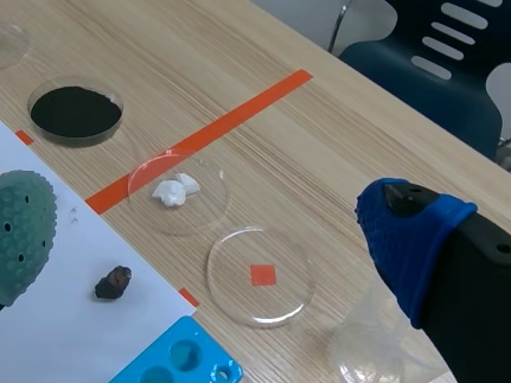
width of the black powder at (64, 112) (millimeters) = 86
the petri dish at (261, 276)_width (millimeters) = 90
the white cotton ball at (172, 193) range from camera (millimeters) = 409
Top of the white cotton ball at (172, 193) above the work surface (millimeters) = 16
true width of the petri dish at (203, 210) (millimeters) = 92
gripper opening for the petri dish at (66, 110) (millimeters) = 88
